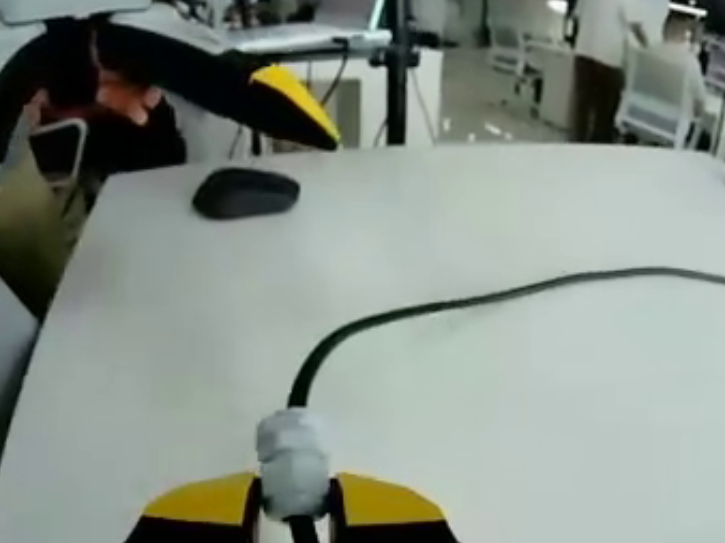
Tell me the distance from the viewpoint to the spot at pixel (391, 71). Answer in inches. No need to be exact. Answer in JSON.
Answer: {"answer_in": 26}
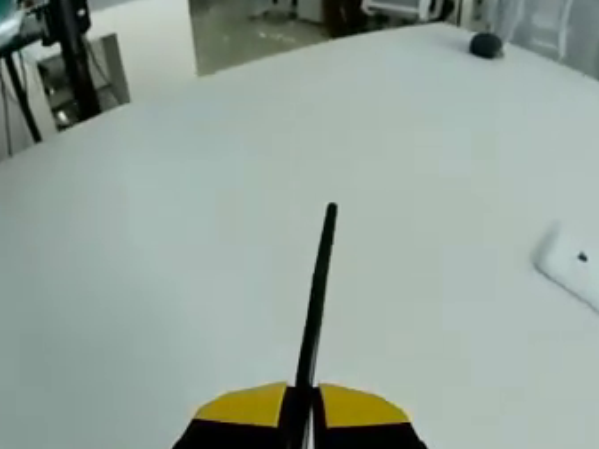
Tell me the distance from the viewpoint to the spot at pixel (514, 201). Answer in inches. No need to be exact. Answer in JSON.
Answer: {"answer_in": 11}
